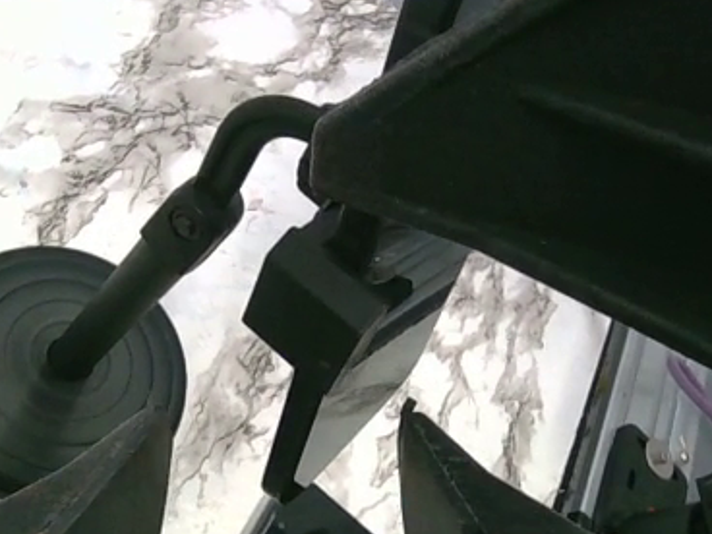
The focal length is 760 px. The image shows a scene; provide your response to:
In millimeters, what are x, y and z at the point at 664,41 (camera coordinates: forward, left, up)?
(87, -34, 25)

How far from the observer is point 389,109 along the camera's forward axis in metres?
0.108

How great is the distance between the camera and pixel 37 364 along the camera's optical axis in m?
0.301

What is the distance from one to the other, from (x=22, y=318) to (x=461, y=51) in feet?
0.857

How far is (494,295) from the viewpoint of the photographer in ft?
1.703

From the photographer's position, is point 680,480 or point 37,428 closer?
point 37,428

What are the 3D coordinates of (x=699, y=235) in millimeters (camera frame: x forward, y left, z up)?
(95, -42, 4)

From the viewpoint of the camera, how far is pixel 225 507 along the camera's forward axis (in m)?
0.334

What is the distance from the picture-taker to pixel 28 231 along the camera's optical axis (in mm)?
336

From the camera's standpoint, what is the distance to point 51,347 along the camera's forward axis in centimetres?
30.3

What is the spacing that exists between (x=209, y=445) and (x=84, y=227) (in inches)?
4.68

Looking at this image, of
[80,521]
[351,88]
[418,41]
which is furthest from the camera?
[351,88]

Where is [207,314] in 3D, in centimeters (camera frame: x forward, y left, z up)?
(37.4, 7.4, -2.4)

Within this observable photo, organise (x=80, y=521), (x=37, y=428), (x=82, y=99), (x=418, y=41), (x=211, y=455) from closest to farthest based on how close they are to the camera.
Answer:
1. (x=80, y=521)
2. (x=418, y=41)
3. (x=37, y=428)
4. (x=211, y=455)
5. (x=82, y=99)

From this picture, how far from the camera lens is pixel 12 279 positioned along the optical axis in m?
0.312

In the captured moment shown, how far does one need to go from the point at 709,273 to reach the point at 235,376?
0.296 m

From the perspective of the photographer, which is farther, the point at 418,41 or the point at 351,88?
the point at 351,88

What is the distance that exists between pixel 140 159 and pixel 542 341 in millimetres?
297

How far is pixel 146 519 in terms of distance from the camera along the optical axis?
122 mm

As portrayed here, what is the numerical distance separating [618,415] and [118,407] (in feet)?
1.230

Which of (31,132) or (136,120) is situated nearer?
(31,132)

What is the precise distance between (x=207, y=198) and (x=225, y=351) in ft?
0.593

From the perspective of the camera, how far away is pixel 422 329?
18.5cm
